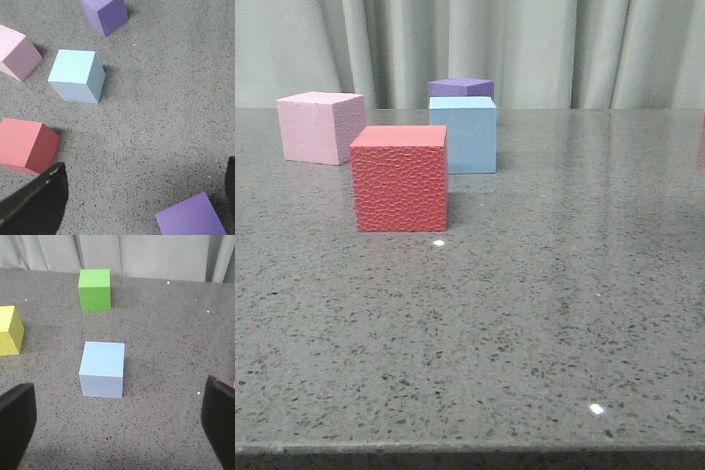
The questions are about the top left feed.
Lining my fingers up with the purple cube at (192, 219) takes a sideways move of 5 centimeters to the right.
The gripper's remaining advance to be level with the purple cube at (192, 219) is 10 centimeters.
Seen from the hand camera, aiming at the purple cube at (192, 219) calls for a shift down.
